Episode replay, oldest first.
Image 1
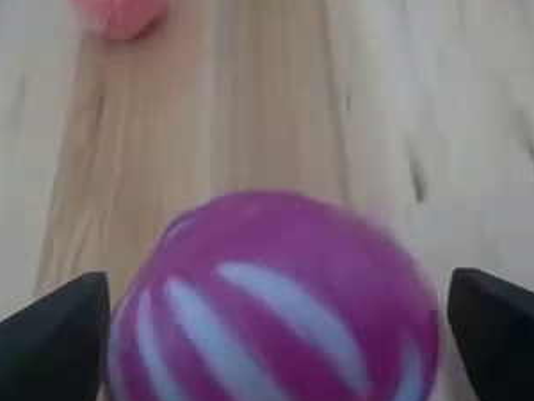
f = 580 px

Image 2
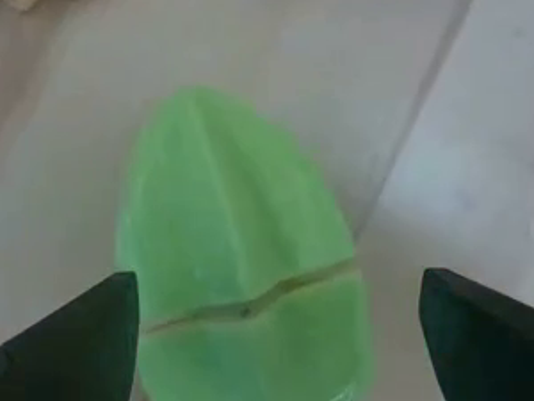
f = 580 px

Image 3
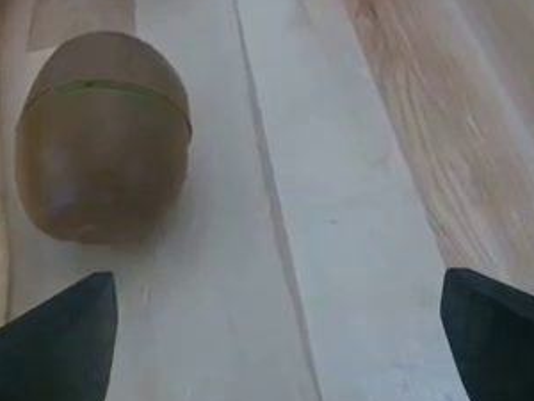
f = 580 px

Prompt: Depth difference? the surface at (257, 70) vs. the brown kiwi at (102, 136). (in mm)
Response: About 70 mm

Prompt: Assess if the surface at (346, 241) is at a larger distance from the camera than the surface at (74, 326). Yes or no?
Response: Yes

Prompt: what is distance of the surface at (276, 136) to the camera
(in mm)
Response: About 203 mm

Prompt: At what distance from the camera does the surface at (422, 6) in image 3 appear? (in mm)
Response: About 238 mm

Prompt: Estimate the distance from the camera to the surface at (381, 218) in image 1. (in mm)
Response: About 134 mm

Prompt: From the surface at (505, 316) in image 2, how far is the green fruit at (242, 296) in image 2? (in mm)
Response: About 46 mm

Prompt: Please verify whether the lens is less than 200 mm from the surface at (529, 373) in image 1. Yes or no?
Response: Yes

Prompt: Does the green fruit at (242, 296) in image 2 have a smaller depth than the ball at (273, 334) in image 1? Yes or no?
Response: No

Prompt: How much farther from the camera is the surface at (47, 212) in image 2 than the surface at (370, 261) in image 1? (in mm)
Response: 53 mm

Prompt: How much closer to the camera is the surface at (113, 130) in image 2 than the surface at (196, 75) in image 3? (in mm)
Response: 74 mm

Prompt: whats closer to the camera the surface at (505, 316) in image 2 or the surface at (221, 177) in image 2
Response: The surface at (505, 316) in image 2

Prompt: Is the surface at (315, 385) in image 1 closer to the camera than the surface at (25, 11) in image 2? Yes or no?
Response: Yes

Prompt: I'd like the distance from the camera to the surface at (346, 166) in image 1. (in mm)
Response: About 143 mm

